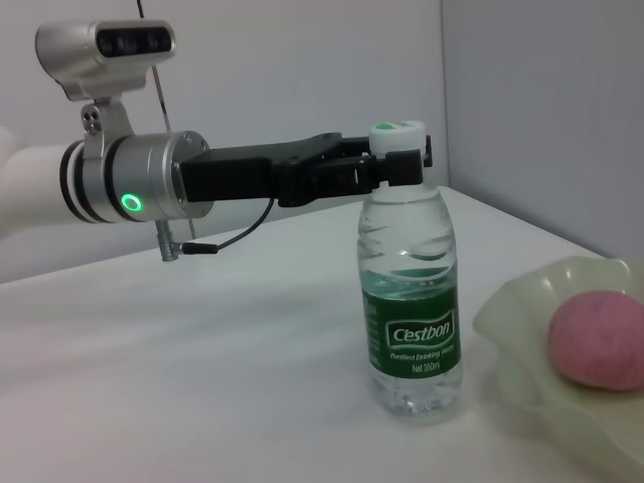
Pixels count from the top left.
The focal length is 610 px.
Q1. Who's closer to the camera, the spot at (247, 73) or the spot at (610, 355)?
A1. the spot at (610, 355)

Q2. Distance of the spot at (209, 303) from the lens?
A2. 56.7 centimeters

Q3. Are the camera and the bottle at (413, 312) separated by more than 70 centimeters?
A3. no

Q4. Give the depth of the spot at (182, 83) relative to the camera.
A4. 71.8 centimeters

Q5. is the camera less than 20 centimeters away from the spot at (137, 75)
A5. no

